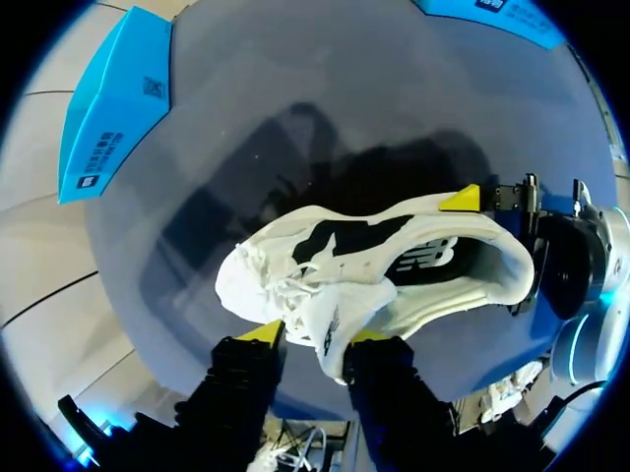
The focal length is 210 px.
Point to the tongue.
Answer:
[332, 313]

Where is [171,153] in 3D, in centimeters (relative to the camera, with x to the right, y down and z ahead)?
(-21.2, -13.0, 23.9)

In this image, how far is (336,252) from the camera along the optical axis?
13.7 centimetres

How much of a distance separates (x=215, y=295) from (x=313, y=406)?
278 mm

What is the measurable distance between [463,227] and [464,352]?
0.802ft

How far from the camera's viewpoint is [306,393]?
0.296 metres

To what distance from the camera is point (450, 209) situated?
0.140 metres

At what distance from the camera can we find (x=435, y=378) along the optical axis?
0.239m

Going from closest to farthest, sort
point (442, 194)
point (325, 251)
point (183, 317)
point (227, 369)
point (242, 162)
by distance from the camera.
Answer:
point (227, 369)
point (325, 251)
point (442, 194)
point (242, 162)
point (183, 317)

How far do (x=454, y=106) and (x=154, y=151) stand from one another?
429 millimetres

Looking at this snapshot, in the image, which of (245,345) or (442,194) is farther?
(442,194)

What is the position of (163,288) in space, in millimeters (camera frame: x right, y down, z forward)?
(-279, 89, 309)

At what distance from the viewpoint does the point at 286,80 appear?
18.6cm

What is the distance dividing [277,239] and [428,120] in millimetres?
198

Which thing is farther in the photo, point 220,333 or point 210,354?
point 210,354

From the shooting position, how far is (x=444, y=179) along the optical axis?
18.0cm

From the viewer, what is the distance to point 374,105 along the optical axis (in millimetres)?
177

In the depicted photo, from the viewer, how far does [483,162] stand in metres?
0.163
